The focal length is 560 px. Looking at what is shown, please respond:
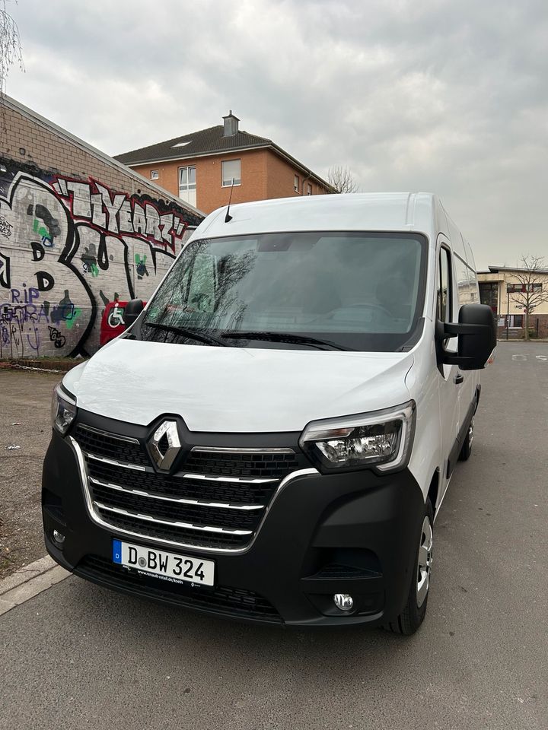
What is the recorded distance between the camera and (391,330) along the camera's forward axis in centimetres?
289

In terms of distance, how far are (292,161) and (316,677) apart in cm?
3907

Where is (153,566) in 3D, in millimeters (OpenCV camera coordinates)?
(-524, 874, 2430)

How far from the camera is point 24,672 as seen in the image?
2.50 metres

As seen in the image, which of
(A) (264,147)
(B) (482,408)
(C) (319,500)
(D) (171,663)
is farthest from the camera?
(A) (264,147)

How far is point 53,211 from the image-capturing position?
13.7 meters

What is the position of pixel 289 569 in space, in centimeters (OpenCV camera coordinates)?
(6, 81, 221)

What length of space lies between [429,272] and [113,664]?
2571mm

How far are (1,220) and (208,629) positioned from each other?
12091mm

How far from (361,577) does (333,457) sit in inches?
19.8

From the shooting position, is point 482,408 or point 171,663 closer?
point 171,663

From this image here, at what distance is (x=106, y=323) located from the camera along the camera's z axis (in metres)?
14.3

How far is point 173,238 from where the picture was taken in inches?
711

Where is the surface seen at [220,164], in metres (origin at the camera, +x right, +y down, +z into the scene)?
(-3.58, -13.39, 37.38)

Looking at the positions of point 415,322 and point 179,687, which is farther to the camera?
point 415,322

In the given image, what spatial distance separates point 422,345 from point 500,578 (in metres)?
1.75

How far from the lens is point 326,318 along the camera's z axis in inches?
120

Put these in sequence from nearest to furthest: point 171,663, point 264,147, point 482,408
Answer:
point 171,663 → point 482,408 → point 264,147

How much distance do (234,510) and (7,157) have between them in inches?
509

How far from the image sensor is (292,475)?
219 cm

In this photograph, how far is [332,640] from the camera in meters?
2.77

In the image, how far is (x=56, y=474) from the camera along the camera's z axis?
105 inches

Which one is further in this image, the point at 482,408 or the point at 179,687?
the point at 482,408
